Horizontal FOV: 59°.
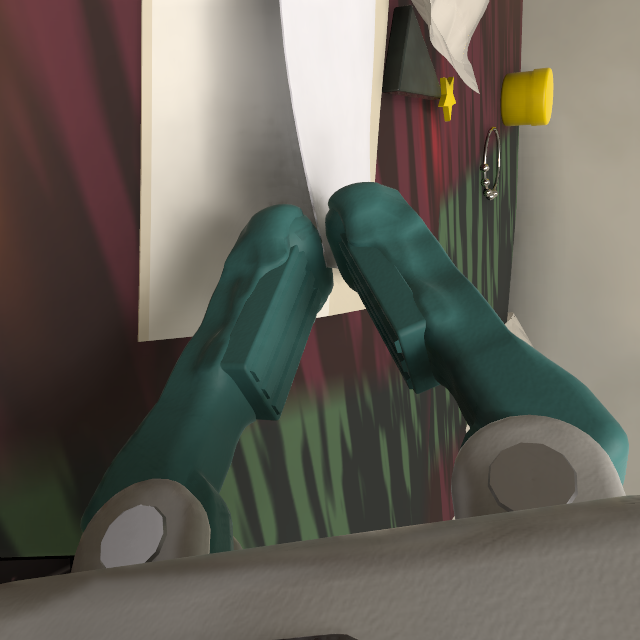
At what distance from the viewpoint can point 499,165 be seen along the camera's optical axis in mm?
411

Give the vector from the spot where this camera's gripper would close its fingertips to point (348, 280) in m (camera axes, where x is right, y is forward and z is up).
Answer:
(0.004, -0.006, -0.010)

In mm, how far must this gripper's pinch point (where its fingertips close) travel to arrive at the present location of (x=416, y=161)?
165

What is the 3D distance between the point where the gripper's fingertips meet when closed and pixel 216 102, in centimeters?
4.6

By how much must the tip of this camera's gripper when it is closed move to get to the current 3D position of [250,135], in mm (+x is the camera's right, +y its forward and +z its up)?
(-20, 26, 30)

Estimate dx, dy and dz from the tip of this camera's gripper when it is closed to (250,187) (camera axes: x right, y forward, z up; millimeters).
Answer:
(-20, 27, 17)

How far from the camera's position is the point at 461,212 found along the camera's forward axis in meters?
0.347

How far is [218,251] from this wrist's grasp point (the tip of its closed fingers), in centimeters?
3.3

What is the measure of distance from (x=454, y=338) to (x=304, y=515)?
14.1cm

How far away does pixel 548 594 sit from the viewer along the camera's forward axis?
42 mm

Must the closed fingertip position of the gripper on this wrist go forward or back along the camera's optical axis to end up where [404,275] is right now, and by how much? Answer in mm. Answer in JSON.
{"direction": "back", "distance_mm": 27}

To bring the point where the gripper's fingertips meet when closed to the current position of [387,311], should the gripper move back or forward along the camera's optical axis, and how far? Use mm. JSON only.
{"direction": "back", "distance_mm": 33}

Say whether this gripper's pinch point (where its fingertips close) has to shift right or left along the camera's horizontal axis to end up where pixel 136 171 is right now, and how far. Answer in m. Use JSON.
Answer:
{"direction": "left", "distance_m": 0.041}

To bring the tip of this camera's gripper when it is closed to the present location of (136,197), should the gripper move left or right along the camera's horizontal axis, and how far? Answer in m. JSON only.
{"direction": "left", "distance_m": 0.041}

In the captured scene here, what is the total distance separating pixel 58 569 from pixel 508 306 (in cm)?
74.1

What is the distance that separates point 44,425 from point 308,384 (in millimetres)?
102

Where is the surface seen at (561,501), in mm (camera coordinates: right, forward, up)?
(26, 60, -19)

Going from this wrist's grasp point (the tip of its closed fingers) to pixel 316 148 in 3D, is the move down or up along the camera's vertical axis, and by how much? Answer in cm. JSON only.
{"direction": "up", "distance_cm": 2.1}

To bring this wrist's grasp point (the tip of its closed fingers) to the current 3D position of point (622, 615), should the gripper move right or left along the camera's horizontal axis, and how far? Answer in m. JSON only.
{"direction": "right", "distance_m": 0.019}

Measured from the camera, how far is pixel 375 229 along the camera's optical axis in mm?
102
